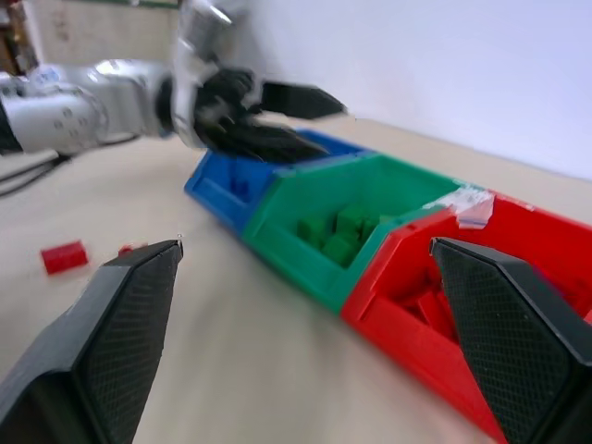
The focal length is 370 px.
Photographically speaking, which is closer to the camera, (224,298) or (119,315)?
(119,315)

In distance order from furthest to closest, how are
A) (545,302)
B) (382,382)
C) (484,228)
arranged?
(484,228), (382,382), (545,302)

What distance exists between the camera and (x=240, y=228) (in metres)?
0.33

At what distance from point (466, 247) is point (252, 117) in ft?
0.76

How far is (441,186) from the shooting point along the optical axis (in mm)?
356

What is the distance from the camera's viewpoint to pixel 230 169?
1.362 feet

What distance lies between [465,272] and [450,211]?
21.4 cm

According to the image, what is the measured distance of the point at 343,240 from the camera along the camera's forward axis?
32.3 centimetres

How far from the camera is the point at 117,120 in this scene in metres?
0.30

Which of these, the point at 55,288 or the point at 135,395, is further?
the point at 55,288

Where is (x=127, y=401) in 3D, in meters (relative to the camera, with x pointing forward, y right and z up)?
(0.067, -0.030, -0.034)

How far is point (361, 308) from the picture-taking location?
0.24m

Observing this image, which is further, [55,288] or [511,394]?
[55,288]

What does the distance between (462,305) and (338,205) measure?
0.29 metres

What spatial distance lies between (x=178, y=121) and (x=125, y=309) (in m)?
0.25

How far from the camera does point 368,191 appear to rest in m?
0.41

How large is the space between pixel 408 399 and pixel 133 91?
29.7 centimetres

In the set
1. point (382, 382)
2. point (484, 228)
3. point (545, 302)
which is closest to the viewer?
point (545, 302)

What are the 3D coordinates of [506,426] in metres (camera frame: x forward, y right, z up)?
(0.069, 0.041, -0.039)

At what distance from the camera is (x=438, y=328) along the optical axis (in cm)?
23.0

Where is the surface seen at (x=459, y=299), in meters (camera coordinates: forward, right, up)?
(0.089, 0.041, -0.019)

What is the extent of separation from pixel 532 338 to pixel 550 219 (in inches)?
11.15

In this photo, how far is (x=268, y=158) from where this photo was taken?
0.908 feet
